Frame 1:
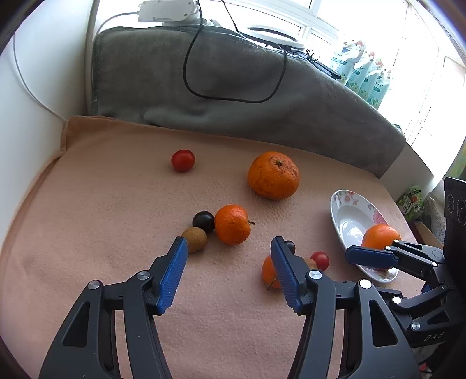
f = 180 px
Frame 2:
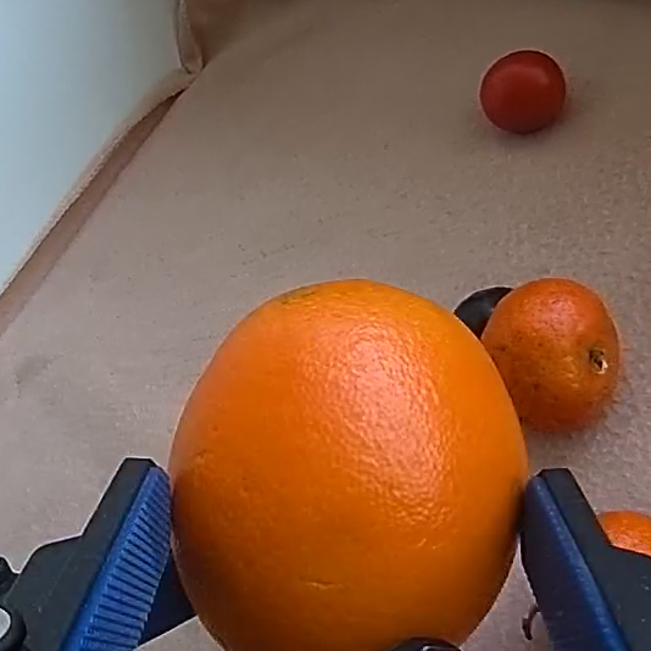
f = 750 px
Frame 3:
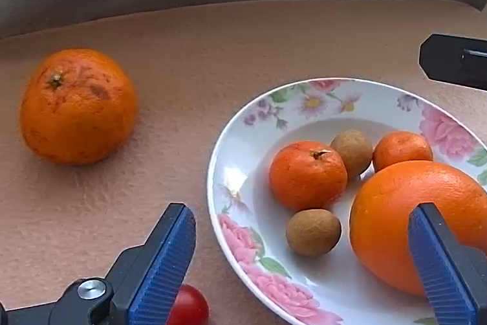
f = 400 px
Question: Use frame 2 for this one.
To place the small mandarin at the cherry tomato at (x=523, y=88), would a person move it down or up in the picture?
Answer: Up.

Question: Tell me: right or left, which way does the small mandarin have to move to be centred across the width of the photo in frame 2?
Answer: Left.

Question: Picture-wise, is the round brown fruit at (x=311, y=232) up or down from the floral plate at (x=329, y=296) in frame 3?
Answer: Up.

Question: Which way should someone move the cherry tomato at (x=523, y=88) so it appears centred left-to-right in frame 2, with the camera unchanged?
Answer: Left.

